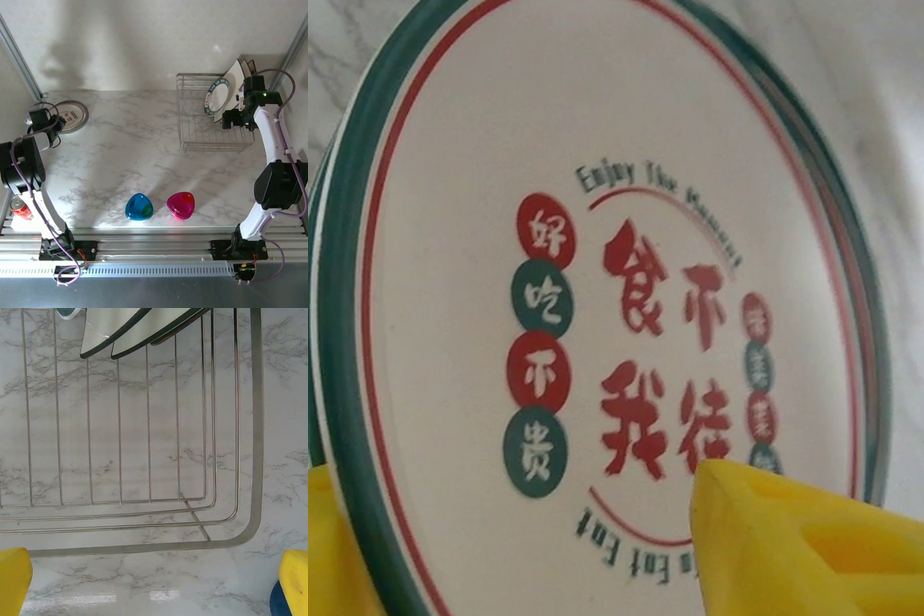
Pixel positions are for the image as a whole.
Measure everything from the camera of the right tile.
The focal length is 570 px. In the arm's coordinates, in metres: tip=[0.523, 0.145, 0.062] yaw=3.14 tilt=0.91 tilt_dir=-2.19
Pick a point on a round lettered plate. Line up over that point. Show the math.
Round lettered plate: at (660, 254)
Going straight down, the gripper lands at: (499, 478)
Gap right in the image ≈ 0.052 m
Gap up in the image ≈ 0.054 m
Image right, in the arm's axes = (cos(yaw), sin(yaw)) = (cos(3.14), sin(3.14)) = (-1.000, 0.002)
Image up, in the arm's axes = (-sin(yaw), cos(yaw)) = (-0.002, -1.000)
Move = gap right * image right + gap up * image up = 0.052 * (-1.000, 0.002) + 0.054 * (-0.002, -1.000) = (-0.052, -0.054) m
Goal = tip + move = (0.523, 0.145) + (-0.052, -0.054) = (0.471, 0.091) m
Length of the move = sqrt((-0.052)^2 + (-0.054)^2) = 0.075 m
Lined up already (within 0.02 m)? 0.075 >= 0.02, so no
